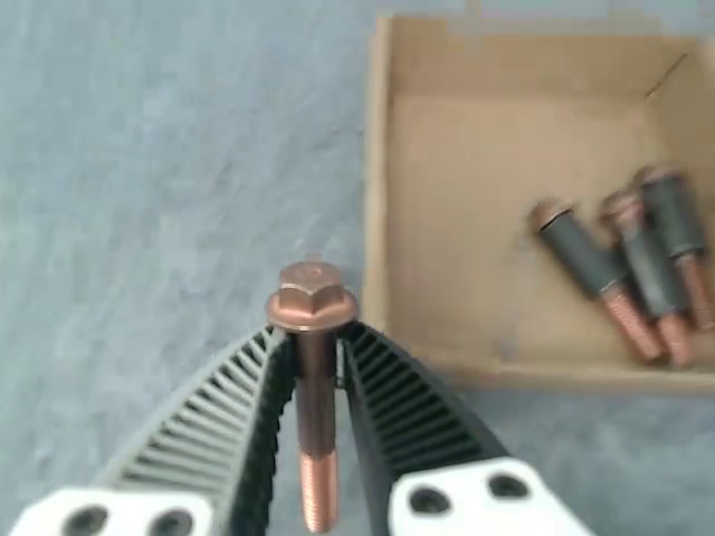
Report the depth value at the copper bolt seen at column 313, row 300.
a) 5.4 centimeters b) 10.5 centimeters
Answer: b)
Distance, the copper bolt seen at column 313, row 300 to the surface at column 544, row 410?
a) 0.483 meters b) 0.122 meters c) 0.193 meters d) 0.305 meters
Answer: b)
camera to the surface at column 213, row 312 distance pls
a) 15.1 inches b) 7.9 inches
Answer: b)
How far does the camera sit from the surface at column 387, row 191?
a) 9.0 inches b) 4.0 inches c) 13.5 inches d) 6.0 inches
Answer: a)
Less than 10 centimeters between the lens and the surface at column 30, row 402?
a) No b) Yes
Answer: a)
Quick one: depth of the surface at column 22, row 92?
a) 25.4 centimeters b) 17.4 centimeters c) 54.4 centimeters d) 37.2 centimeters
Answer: a)
